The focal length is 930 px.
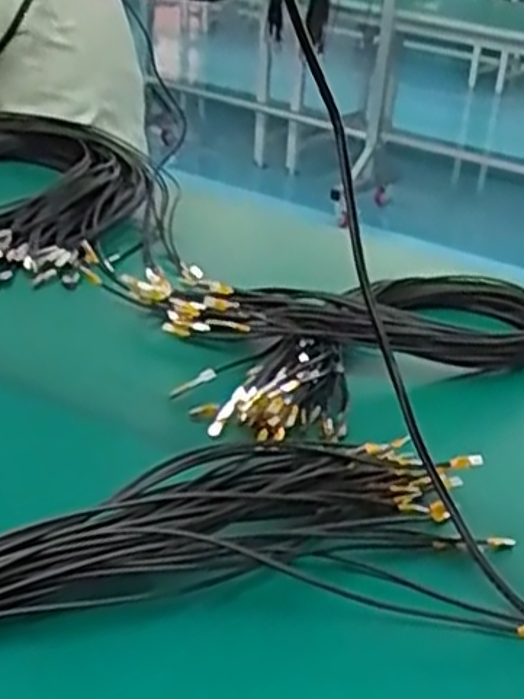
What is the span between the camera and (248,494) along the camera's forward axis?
0.623 m

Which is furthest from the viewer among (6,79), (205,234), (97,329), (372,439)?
(6,79)

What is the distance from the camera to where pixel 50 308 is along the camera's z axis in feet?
3.288

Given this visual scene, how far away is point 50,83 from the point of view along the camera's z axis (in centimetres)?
172.2

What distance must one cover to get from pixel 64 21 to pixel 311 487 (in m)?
1.193

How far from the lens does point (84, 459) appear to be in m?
0.776

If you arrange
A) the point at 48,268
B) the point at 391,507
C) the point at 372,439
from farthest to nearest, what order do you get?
the point at 48,268
the point at 372,439
the point at 391,507

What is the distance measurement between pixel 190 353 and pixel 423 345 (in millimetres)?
222

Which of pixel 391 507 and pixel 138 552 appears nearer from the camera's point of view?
pixel 138 552

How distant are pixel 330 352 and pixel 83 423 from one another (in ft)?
0.752

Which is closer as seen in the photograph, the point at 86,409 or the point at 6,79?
the point at 86,409

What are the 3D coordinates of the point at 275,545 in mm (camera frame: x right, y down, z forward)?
(8, 128, 599)

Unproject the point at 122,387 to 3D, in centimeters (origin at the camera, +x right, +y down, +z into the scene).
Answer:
(-11.9, 3.4, 82.5)

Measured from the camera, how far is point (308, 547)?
1.998 ft

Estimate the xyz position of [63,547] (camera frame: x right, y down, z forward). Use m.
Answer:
(-0.118, 0.118, 0.559)

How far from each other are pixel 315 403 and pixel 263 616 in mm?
263

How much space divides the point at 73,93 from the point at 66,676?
1418mm

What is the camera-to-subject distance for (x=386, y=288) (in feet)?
3.350

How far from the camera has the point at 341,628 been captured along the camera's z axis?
0.573 m

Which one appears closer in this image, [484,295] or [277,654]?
[277,654]

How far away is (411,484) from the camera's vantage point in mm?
686

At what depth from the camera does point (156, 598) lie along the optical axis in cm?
56.5

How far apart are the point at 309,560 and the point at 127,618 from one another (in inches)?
4.82
